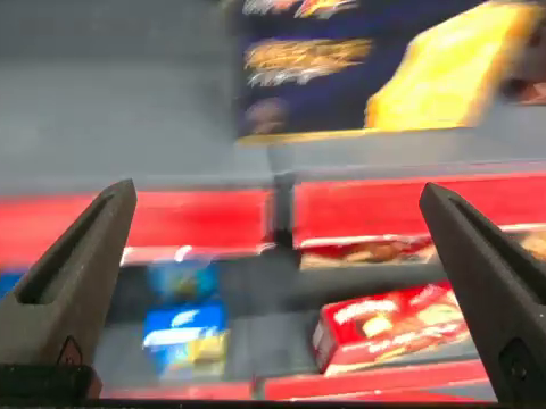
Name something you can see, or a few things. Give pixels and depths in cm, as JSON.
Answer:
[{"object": "dark blue box", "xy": [391, 63], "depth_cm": 21.7}]

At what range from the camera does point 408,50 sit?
0.697 feet

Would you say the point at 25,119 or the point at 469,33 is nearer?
the point at 469,33

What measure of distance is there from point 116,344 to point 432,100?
1.744 ft

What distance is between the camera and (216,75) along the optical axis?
30.0 centimetres

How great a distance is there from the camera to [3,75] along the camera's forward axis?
0.28m

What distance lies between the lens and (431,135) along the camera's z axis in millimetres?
257

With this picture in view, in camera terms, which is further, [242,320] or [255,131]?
[242,320]

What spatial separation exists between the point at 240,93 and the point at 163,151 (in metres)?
0.06

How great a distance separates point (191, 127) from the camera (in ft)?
0.83

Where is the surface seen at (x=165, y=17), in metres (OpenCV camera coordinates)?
(-0.106, -0.184, 0.358)

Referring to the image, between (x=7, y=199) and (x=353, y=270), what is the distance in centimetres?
55.4

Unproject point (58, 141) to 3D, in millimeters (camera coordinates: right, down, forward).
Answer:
(-141, -42, 236)

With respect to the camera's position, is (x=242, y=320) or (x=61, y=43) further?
(x=242, y=320)

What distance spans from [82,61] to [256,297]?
1.437 feet

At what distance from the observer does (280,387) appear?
54.7 centimetres

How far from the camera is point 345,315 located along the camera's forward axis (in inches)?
19.38

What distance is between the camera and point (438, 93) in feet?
0.78
